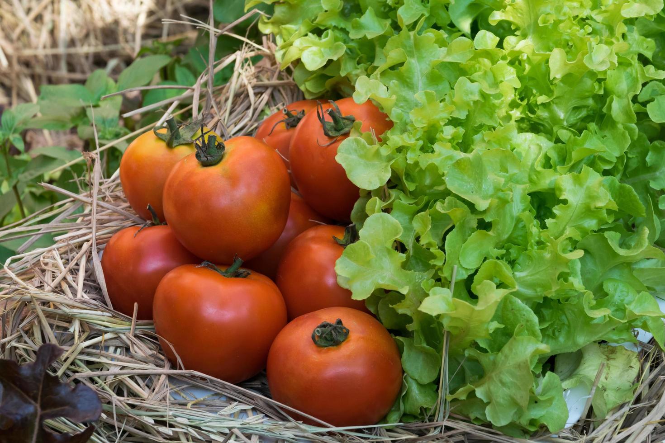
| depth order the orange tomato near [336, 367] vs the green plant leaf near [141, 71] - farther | The green plant leaf |
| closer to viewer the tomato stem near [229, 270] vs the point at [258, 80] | The tomato stem near [229, 270] |
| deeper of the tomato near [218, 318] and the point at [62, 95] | The point at [62, 95] |
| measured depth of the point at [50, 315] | 519 millimeters |
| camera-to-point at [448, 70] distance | 532 millimeters |
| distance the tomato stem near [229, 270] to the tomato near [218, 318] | 30 millimeters |
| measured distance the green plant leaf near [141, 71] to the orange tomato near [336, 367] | 375 millimeters |
